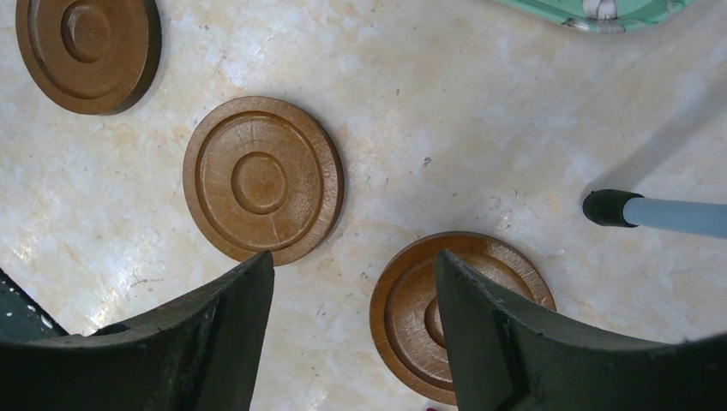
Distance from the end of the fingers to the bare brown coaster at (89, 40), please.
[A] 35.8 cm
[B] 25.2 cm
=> [B] 25.2 cm
